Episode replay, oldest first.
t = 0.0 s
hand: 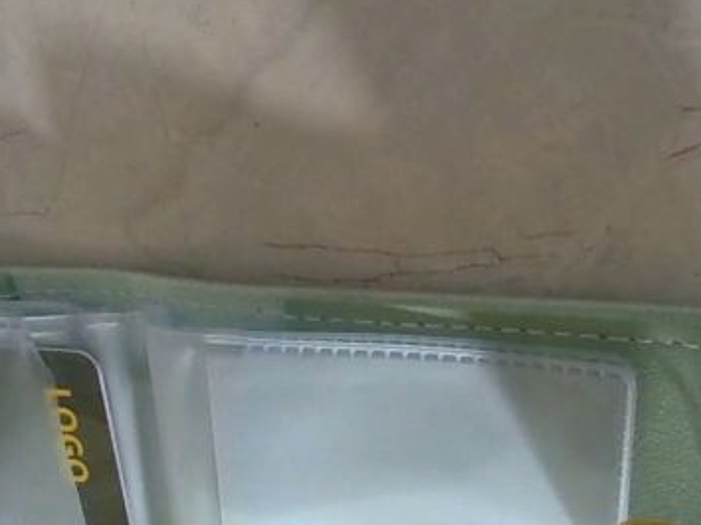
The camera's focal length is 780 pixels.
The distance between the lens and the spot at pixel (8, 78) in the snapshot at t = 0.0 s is 10.9 centimeters.
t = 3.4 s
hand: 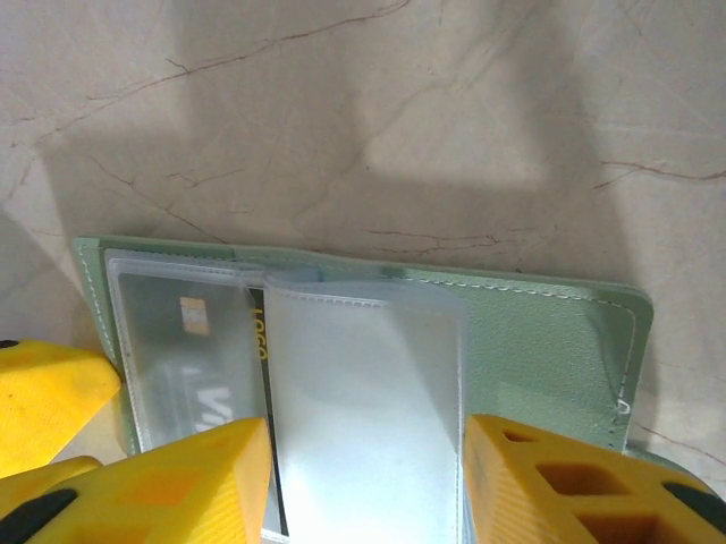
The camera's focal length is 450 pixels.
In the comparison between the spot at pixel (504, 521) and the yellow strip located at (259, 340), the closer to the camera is the spot at pixel (504, 521).
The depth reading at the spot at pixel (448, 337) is 9.7 centimeters.
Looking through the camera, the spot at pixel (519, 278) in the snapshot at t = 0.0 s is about 9.4 centimeters away.
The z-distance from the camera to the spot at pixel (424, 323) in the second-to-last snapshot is 9.7 centimeters.
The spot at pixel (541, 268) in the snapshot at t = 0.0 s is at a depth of 9.3 centimeters.
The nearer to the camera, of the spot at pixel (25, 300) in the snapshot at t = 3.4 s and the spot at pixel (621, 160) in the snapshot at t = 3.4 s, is the spot at pixel (621, 160) in the snapshot at t = 3.4 s.
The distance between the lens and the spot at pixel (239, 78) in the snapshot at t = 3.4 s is 11.3 centimeters.
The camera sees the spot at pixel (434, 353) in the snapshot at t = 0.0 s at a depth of 9.7 centimeters.
